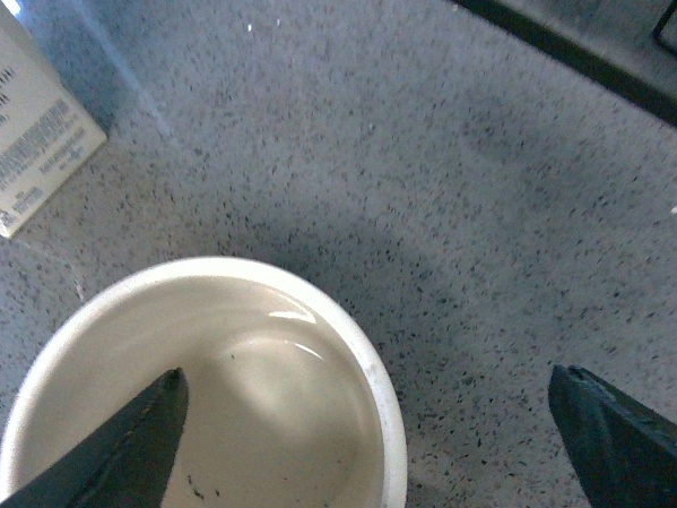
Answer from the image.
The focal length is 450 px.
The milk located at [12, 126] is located 18.1 centimeters from the end effector's fingertips.
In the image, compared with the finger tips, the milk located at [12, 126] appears higher.
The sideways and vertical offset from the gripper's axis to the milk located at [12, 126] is 13.6 centimeters to the left and 3.1 centimeters up.
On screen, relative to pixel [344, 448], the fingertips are higher.
